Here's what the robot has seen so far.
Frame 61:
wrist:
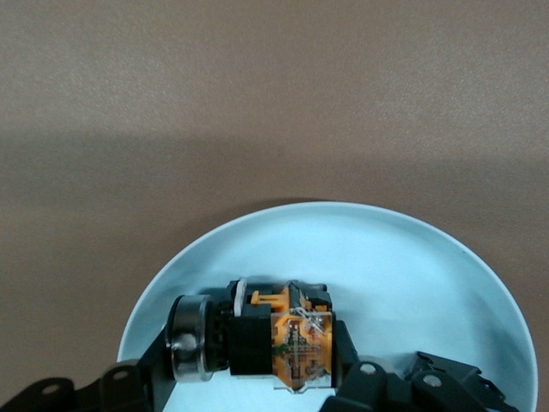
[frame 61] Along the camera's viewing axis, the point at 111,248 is 16 cm out.
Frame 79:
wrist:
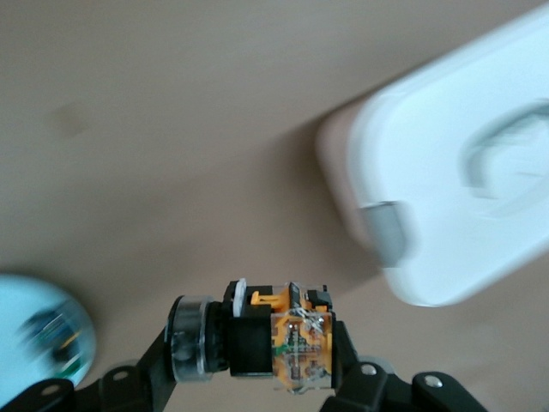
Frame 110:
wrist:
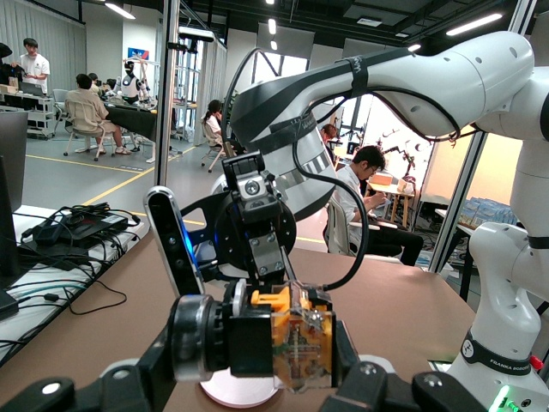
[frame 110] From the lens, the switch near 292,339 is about 13 cm away.
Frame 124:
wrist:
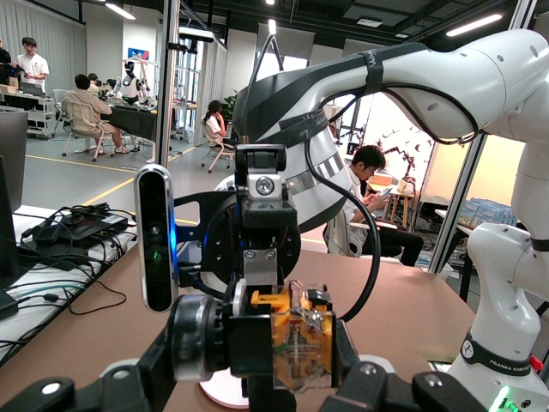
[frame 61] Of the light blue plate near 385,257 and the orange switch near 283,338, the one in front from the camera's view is the orange switch.
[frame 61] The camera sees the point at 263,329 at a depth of 12 cm.
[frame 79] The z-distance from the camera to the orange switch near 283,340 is 12 cm.
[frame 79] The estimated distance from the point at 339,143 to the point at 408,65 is 21 cm.
